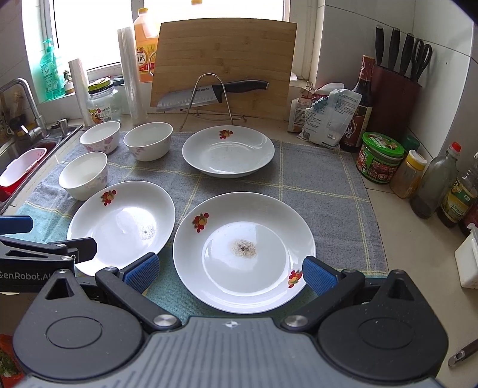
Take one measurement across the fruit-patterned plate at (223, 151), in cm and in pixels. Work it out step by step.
True size ≈ 17.9 cm
Edge pixels: (182, 151), (274, 151)
Size in pixels = 274 - 182 = 92 px
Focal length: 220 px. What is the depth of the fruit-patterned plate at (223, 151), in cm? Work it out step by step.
Distance = focal length × true size / size in pixels = 220 × 17.9 / 92 = 42.8 cm
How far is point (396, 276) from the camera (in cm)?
7.1
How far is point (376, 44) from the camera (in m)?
0.32
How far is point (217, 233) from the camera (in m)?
0.31
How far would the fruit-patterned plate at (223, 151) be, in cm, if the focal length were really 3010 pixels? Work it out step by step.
Distance = focal length × true size / size in pixels = 3010 × 17.9 / 92 = 585.6 cm
